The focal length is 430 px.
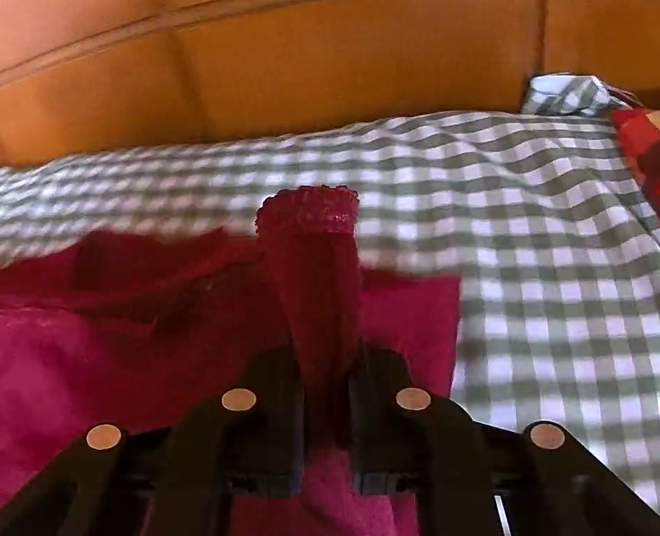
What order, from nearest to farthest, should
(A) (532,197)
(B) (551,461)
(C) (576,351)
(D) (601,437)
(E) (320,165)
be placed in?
(B) (551,461)
(D) (601,437)
(C) (576,351)
(A) (532,197)
(E) (320,165)

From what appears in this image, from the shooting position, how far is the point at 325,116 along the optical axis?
0.469 meters

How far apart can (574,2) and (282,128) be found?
0.361 metres

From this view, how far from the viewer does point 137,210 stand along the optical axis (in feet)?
1.239

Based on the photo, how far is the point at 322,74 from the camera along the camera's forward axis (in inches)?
16.94

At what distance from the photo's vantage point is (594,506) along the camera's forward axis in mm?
52

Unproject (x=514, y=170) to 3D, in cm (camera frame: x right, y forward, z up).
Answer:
(15.2, 32.7, 7.7)

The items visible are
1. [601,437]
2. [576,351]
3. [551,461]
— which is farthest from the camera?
[576,351]

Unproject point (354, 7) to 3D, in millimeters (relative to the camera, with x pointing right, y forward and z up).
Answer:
(25, 369, 253)

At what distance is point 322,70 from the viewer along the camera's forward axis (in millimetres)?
426

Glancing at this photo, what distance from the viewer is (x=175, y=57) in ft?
1.381

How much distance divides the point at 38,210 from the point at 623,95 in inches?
24.83

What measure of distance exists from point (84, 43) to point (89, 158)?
14.3 cm

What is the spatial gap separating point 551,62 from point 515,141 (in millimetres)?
144

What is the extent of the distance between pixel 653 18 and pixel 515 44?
0.586ft

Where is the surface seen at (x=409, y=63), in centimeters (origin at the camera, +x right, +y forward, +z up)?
(8.4, 41.2, 21.2)

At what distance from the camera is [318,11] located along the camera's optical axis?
0.375m

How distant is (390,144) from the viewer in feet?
1.217

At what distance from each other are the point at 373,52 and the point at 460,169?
0.553ft

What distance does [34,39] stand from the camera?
39.6 centimetres

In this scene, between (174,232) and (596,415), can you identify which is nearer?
(596,415)

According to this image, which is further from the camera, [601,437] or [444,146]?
[444,146]

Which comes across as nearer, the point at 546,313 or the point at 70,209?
the point at 546,313
